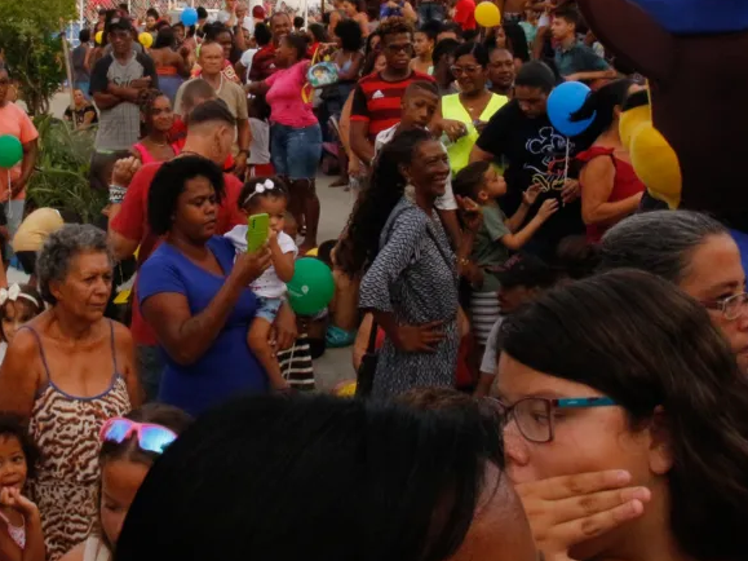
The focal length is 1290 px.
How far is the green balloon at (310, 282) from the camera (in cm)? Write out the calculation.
Edges: (310, 256), (310, 316)
Real size ≈ 25.5 cm
Apparent size = 316 - 256 = 60 px
Depth = focal length · real size / apparent size = 1290 · 25.5 / 60 = 548.2 cm
